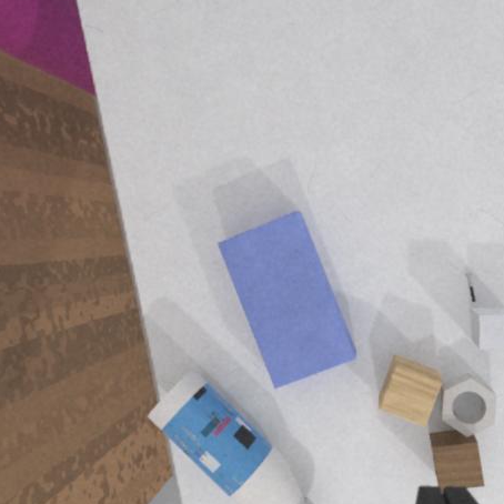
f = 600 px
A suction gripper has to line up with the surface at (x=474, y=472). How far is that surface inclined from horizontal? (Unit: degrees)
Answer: around 0°
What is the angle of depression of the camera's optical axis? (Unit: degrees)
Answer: around 78°
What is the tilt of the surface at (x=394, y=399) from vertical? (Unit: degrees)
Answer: around 90°
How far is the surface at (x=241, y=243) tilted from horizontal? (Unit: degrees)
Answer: around 0°
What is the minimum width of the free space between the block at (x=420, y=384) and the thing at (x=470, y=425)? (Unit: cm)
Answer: around 0.6 centimetres
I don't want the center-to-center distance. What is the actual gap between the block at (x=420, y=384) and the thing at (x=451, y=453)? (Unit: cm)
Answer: around 1.7 centimetres
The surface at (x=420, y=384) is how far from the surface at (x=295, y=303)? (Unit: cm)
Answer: around 10.9 centimetres
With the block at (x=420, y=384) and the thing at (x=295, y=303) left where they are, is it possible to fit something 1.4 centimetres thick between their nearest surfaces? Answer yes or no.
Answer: yes
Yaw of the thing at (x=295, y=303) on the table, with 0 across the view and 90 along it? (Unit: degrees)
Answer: around 68°
